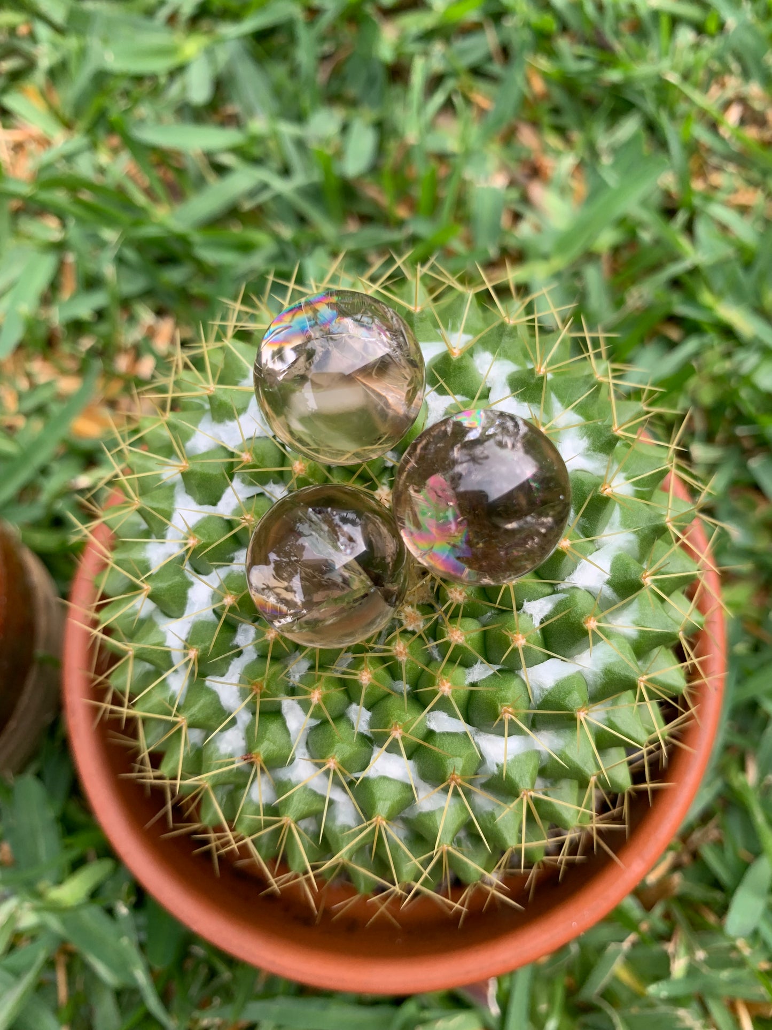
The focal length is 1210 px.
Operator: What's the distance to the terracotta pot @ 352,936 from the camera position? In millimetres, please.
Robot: 197 mm
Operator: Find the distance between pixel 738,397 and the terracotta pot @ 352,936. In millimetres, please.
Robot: 132 mm
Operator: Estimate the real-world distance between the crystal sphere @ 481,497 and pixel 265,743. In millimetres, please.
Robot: 50 mm
